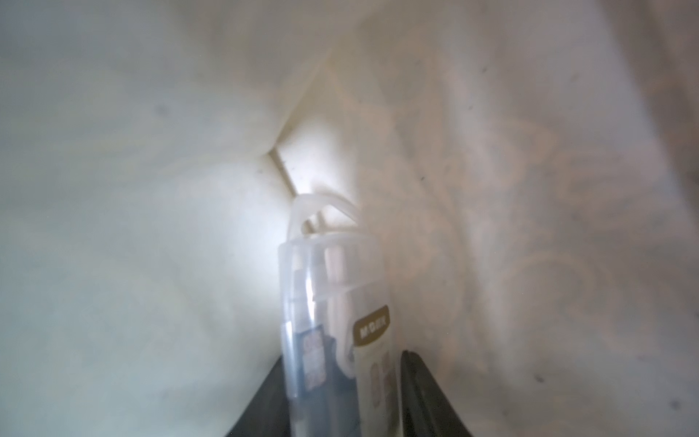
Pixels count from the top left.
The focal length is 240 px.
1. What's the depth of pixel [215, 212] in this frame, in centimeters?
Pixel [215, 212] sits about 9.2 centimeters away.
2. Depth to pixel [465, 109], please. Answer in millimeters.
The camera is 87 millimeters from pixel [465, 109].
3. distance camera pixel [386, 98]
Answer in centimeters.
Pixel [386, 98] sits about 9.3 centimeters away.
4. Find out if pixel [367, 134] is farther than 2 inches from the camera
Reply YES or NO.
YES
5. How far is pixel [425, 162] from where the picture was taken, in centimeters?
9.0 centimeters or so.
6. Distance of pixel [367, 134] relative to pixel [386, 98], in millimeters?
Estimated: 14 millimeters.
